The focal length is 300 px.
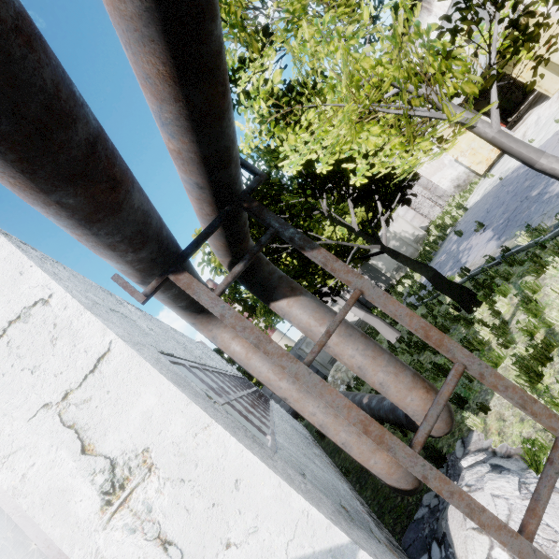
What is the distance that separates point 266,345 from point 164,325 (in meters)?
8.50

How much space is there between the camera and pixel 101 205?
1771 mm

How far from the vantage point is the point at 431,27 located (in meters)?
3.47

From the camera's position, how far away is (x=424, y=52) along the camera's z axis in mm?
3932

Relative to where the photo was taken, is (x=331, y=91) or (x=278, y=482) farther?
(x=331, y=91)

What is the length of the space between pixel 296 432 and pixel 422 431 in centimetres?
931

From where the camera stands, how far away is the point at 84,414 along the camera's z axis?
3485mm

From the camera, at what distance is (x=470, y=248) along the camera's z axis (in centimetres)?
1291

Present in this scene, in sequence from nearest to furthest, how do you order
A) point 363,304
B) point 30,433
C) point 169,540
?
point 169,540 → point 30,433 → point 363,304

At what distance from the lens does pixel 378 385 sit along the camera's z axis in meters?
4.21

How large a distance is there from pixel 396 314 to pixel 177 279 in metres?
2.04

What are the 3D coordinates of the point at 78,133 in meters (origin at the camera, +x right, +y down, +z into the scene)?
(-0.94, -0.68, 1.44)

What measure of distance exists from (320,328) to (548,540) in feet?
10.7

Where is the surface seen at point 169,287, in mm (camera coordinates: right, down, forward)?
(-1122, 87, 3098)

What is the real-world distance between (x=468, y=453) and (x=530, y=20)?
21.4 meters

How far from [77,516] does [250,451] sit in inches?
74.8

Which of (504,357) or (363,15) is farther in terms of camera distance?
(504,357)

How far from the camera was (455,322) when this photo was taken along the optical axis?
8893 millimetres

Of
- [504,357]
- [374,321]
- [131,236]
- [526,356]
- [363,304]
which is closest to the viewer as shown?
[131,236]

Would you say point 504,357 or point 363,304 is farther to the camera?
point 363,304

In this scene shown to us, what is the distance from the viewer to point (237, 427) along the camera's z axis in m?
4.09

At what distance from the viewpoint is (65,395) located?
3.55m

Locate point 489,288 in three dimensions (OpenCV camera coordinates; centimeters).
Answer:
(579, 26, 808)
